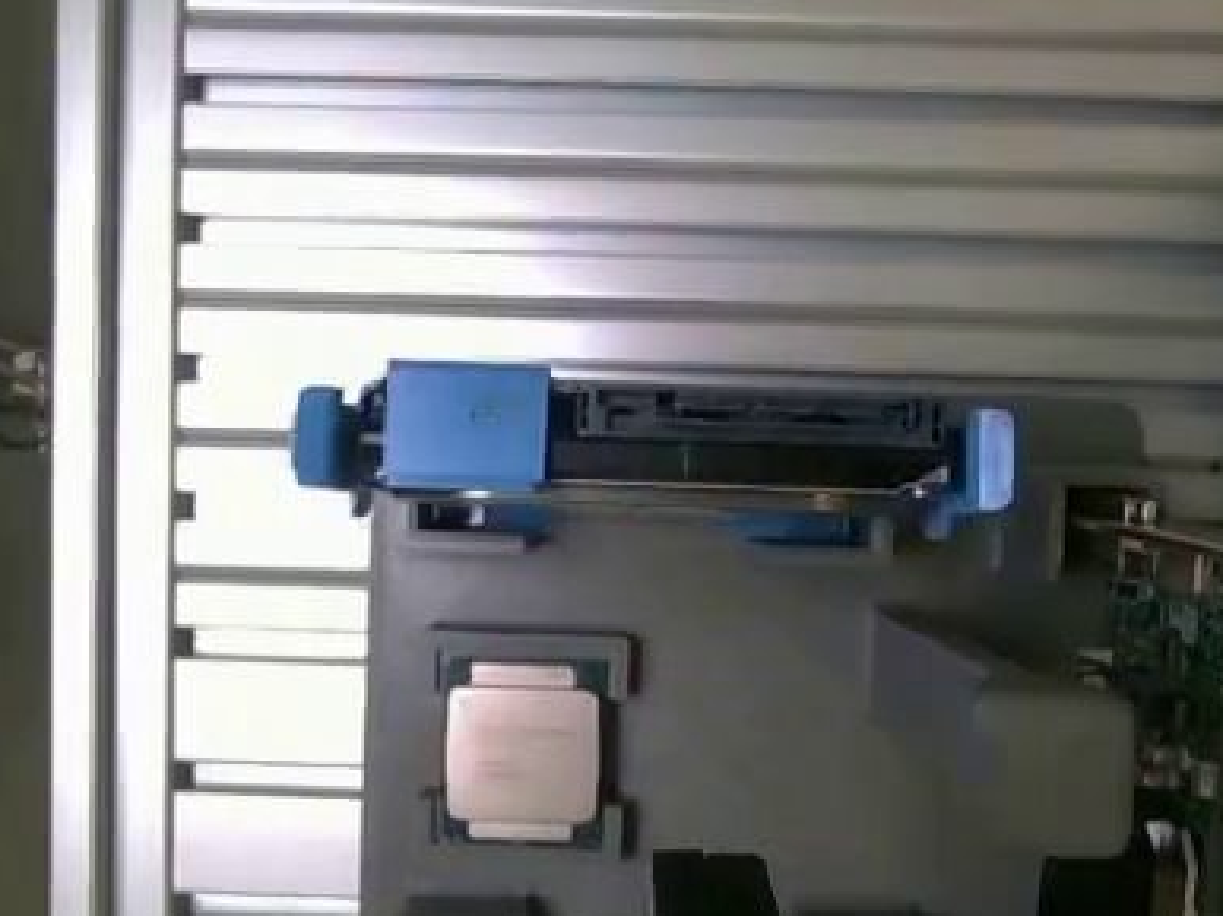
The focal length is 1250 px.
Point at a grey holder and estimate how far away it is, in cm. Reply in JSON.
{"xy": [796, 784], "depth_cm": 35.7}
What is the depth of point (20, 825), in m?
1.199
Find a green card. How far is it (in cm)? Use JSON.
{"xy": [1164, 676], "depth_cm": 30.0}
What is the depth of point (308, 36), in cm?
35.8
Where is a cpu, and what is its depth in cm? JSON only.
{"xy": [530, 743], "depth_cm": 34.4}
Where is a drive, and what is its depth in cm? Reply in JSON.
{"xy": [666, 445], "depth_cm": 20.5}
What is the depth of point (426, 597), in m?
0.356
